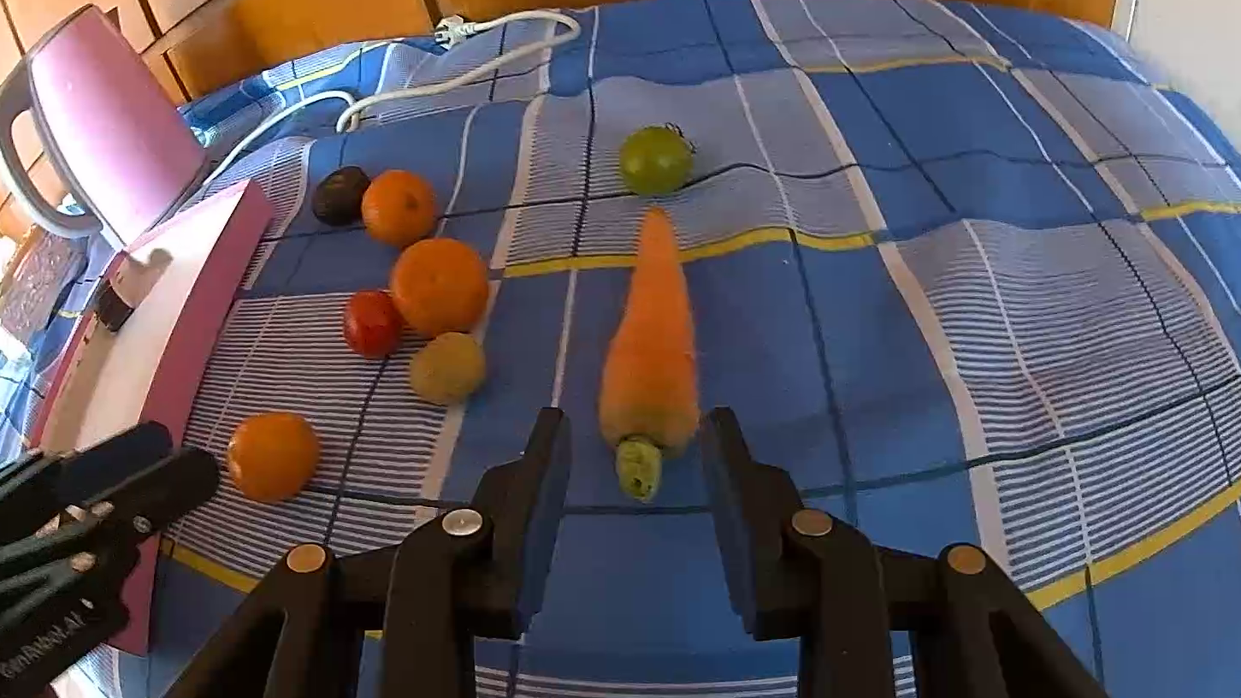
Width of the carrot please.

27 mm

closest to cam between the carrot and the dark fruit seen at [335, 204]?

the carrot

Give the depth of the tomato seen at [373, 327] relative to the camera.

I'd estimate 194 mm.

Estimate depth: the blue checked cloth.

The depth is 169 mm.

